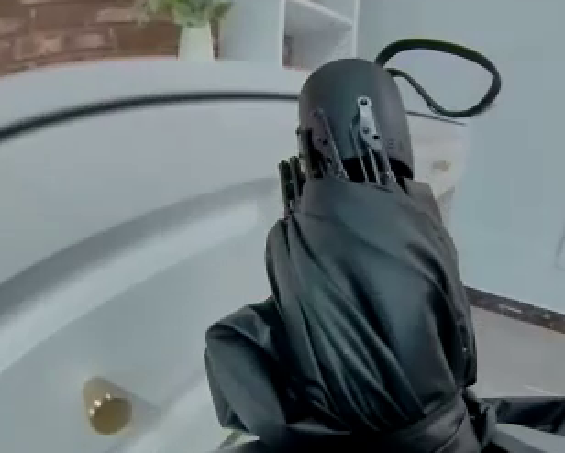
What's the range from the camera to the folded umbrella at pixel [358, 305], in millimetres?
72 millimetres

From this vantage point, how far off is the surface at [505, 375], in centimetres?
68.0 centimetres

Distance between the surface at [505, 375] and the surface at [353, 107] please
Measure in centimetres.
111.3 centimetres

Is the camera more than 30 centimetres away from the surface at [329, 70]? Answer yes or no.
No

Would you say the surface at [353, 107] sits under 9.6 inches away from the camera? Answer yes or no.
Yes

